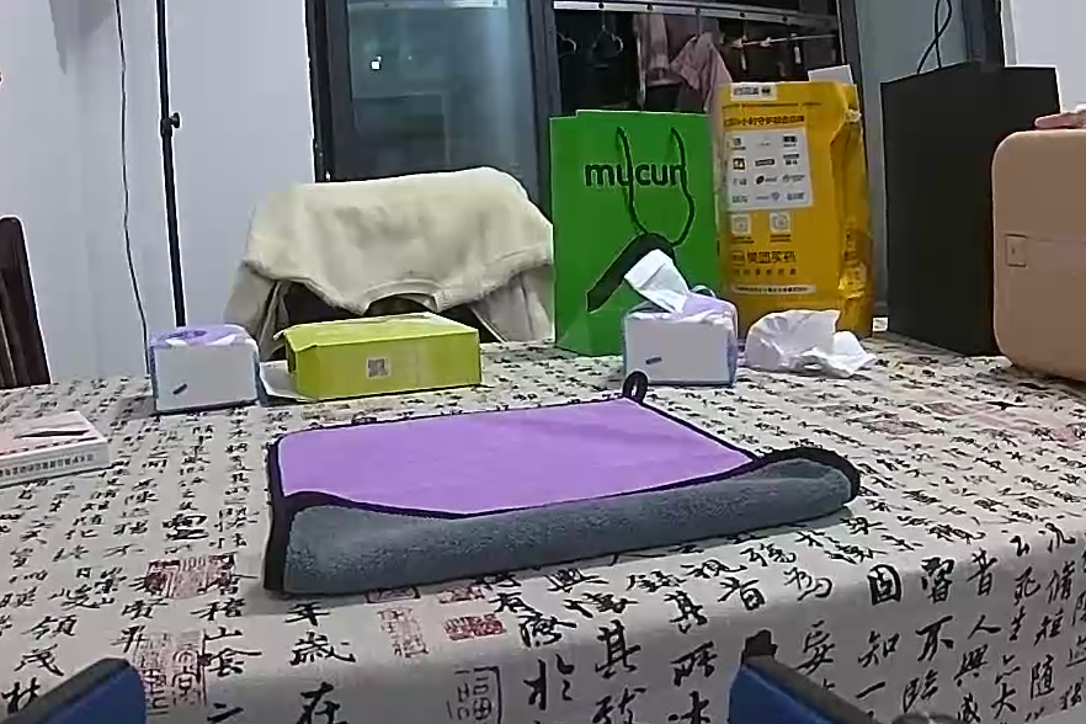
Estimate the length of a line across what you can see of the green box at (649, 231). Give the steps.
True span ~ 18.6 cm
Endpoints: (554, 234), (717, 229)
Span in pixels = sqrt((717 - 554)**2 + (234 - 229)**2) = 163 px
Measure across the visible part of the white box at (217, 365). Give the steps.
True span ~ 9.8 cm
Endpoints: (150, 373), (256, 361)
Span in pixels = sqrt((256 - 150)**2 + (373 - 361)**2) = 107 px
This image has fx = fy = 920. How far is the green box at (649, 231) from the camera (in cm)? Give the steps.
Distance from the camera = focal length * true span / span in pixels = 920 * 18.6 / 163 = 105.0 cm
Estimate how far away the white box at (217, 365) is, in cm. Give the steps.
Distance from the camera = focal length * true span / span in pixels = 920 * 9.8 / 107 = 84.3 cm
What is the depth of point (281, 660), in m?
0.336
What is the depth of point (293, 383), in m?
0.900
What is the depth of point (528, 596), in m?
0.382
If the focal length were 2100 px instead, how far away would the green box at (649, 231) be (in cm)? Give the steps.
Distance from the camera = focal length * true span / span in pixels = 2100 * 18.6 / 163 = 239.6 cm
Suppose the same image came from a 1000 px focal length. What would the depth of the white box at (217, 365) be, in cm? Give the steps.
Distance from the camera = focal length * true span / span in pixels = 1000 * 9.8 / 107 = 91.6 cm
